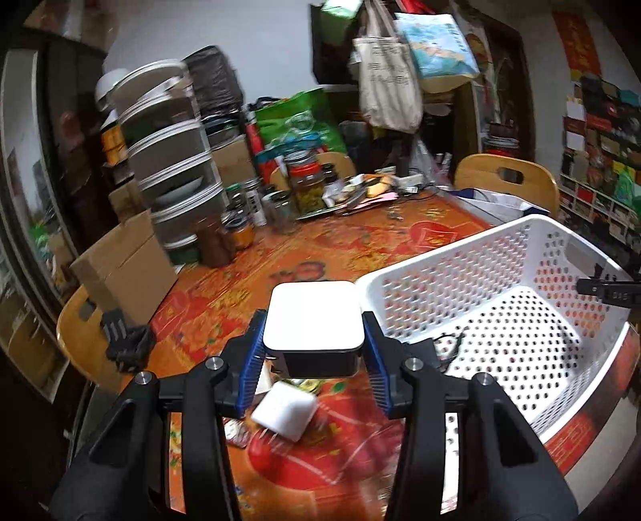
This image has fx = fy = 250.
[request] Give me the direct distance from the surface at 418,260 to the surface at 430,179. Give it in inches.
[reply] 31.3 in
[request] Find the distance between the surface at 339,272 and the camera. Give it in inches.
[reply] 18.4 in
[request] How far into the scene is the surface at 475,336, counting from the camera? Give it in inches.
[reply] 9.9 in
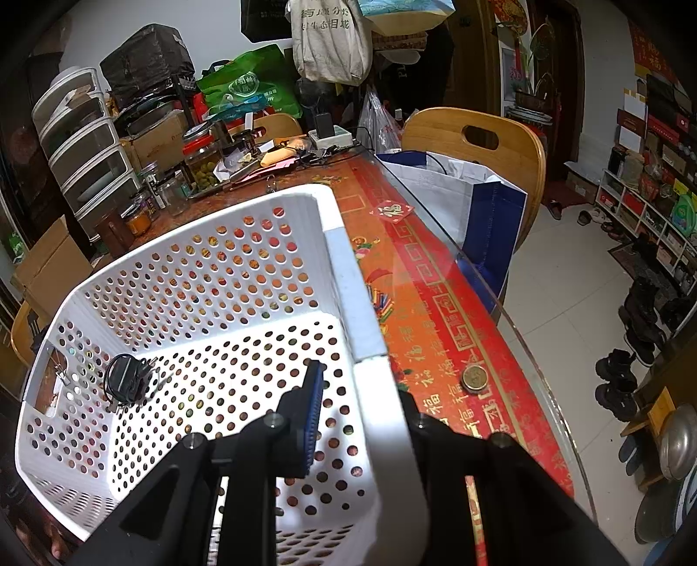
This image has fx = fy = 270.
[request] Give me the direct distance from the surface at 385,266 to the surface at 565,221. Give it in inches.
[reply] 82.8 in
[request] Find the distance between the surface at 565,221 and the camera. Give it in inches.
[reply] 58.4 in
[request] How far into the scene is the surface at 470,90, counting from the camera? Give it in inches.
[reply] 51.8 in
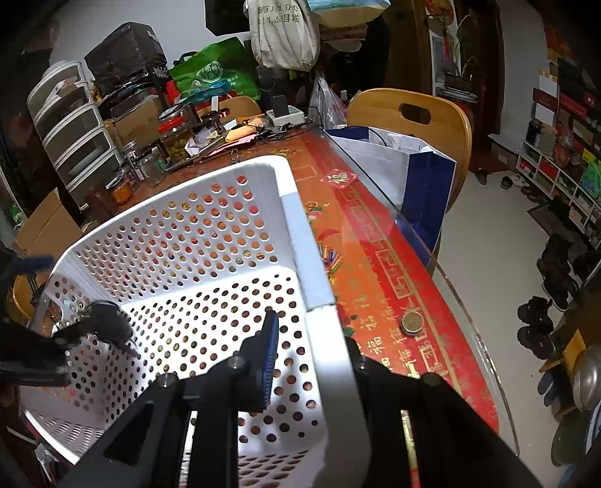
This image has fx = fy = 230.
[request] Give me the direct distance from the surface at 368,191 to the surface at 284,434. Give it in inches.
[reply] 12.8 in
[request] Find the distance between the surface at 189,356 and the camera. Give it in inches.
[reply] 7.6 in
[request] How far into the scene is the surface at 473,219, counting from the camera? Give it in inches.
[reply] 48.7 in
